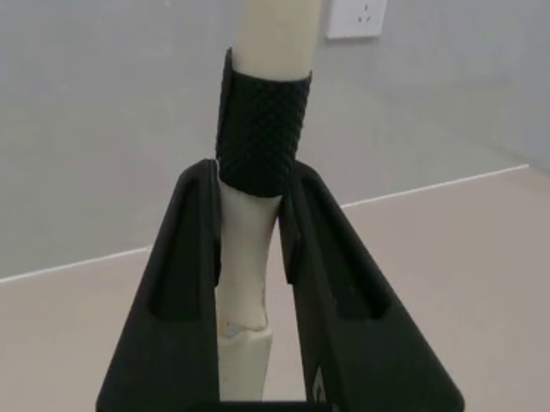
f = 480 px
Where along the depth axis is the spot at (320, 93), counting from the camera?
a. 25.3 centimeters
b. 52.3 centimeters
b.
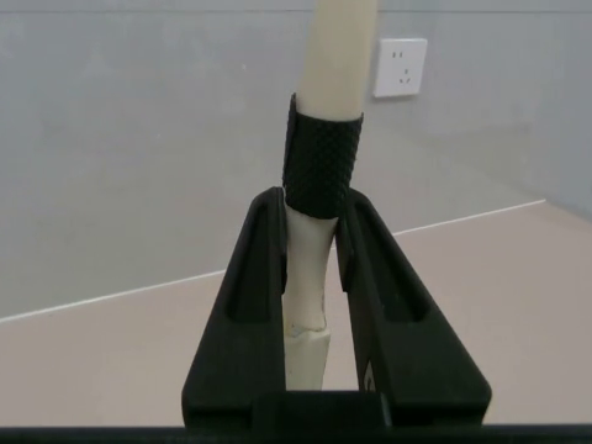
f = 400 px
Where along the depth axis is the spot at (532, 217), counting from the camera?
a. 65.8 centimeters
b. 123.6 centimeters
a.
